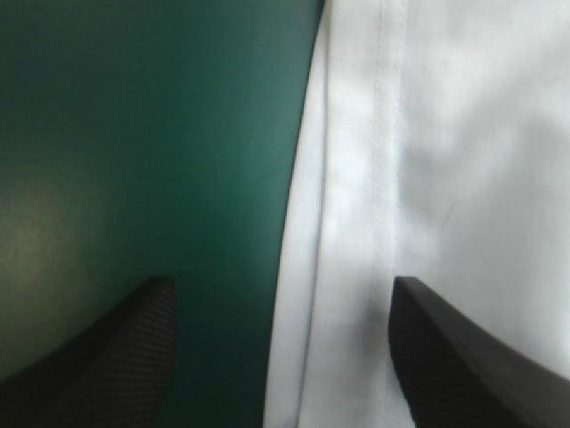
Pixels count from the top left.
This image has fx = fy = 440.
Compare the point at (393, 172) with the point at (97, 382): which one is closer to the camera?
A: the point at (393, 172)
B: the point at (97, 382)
B: the point at (97, 382)
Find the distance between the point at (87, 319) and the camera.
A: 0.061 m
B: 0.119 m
B: 0.119 m
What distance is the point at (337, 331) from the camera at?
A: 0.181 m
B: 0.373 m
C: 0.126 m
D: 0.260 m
C: 0.126 m
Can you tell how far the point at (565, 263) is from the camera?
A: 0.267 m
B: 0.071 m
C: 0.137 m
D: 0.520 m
C: 0.137 m
